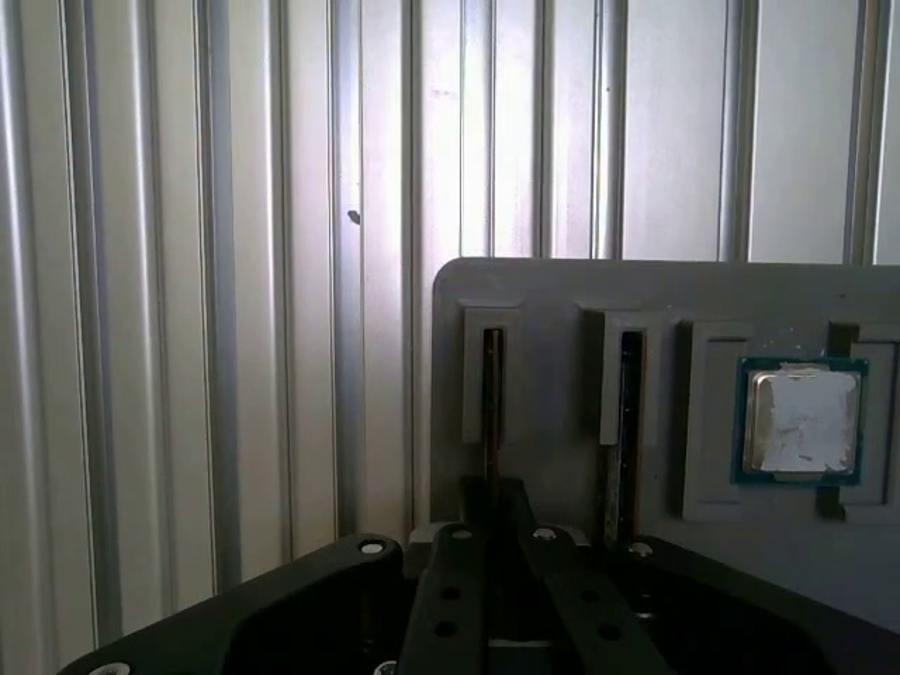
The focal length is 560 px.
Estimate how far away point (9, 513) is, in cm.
17.7
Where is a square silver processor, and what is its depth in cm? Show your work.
Position in the image: (802, 428)
Edges: (798, 479), (806, 364)
Size in the image = sqrt((806 - 798)**2 + (479 - 364)**2) = 115 px
Physical size ~ 3.3 cm
Depth = focal length * physical size / size in the image = 560 * 3.3 / 115 = 16.1 cm
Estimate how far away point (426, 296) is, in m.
0.17
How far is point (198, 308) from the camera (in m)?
0.17
